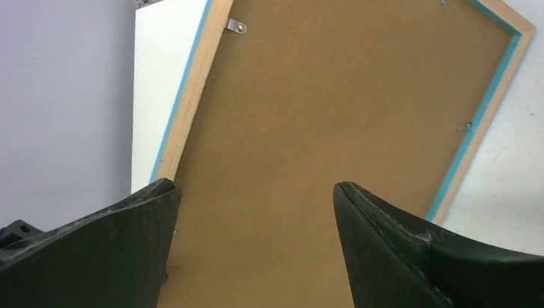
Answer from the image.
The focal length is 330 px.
**Question:** What distance separates point x=257, y=187 from the camera?
**Answer:** 262 millimeters

**Question:** Point x=139, y=22 — depth?
**Answer:** 709 millimeters

**Question:** Estimate how far point x=435, y=127 lies from point x=257, y=187 in the physical scene.
**Answer:** 212 millimeters

**Question:** How far does point x=139, y=22 sit from point x=11, y=264?
**Answer:** 774 millimeters

